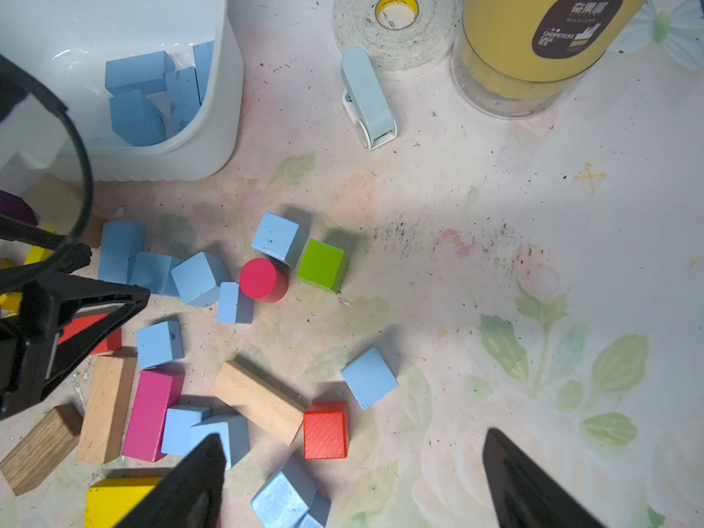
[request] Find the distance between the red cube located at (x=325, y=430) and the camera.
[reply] 20.2 centimetres
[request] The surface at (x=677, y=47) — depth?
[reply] 27.6 centimetres
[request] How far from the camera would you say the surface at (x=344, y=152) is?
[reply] 27.7 centimetres
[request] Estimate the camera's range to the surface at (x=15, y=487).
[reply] 22.3 centimetres
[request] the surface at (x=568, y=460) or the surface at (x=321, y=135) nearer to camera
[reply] the surface at (x=568, y=460)
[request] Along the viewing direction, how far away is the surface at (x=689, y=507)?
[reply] 20.6 centimetres
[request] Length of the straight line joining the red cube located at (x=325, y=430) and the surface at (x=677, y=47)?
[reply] 42.9 centimetres
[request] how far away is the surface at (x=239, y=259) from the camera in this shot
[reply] 26.3 centimetres
